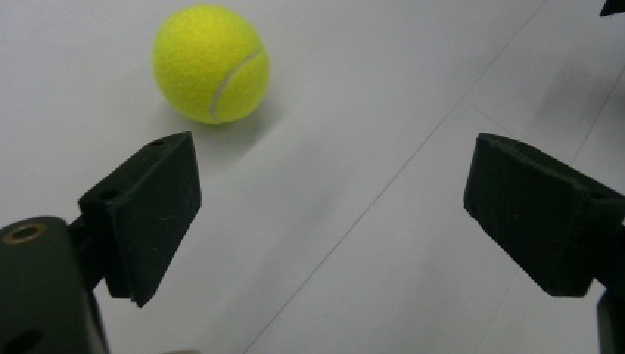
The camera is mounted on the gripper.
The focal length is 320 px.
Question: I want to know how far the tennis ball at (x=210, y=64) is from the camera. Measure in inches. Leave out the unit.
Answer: 6.3

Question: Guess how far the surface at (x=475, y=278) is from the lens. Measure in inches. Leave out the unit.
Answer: 7.5

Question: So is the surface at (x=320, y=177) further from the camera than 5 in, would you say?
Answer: yep

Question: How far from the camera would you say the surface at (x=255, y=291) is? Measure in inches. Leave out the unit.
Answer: 6.7

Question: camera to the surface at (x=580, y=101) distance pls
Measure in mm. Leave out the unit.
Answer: 272

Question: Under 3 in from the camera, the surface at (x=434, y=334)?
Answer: nope

